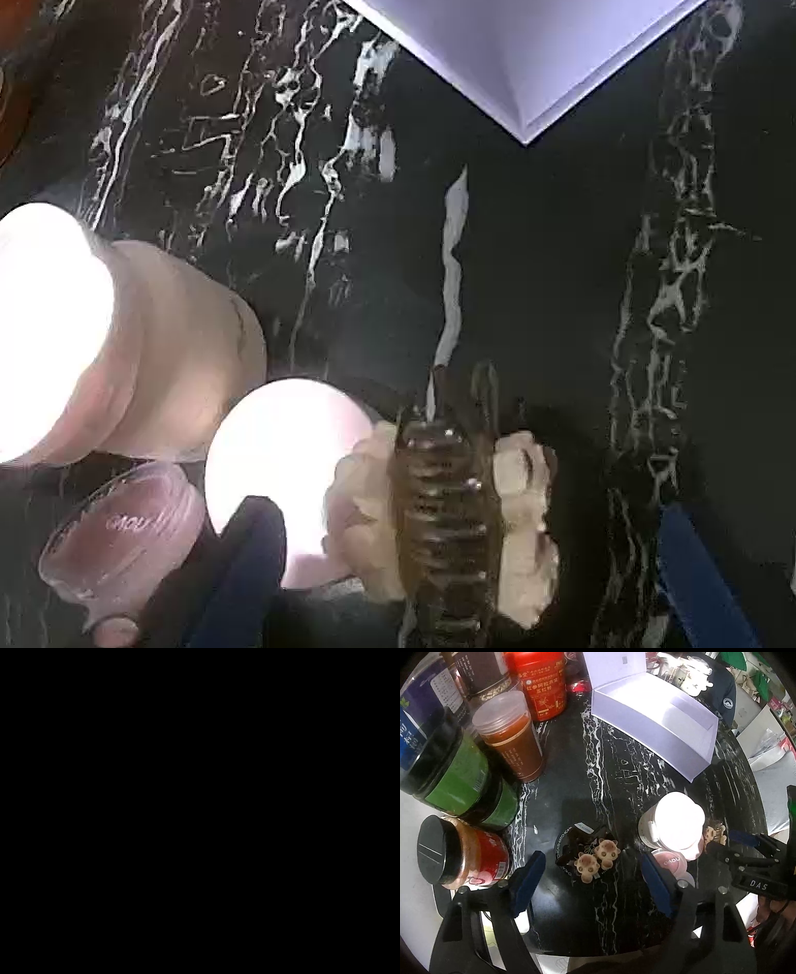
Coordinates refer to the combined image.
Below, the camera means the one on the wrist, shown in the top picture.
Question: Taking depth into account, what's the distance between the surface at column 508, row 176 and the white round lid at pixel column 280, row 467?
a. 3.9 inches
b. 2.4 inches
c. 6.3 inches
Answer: a. 3.9 inches

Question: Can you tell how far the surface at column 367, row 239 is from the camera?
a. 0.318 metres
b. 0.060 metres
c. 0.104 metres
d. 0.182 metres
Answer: d. 0.182 metres

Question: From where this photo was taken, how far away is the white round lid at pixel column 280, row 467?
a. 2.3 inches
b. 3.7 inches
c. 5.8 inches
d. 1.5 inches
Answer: c. 5.8 inches

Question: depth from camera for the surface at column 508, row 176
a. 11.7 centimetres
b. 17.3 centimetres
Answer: b. 17.3 centimetres

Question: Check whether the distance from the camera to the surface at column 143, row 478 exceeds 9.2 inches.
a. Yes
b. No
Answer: b. No

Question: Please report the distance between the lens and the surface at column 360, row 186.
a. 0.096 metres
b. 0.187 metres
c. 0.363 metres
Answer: b. 0.187 metres

